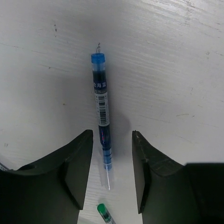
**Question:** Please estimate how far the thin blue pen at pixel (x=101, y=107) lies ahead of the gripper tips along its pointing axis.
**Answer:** 1.5 cm

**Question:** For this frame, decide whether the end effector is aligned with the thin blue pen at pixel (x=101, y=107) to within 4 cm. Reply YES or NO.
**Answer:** YES

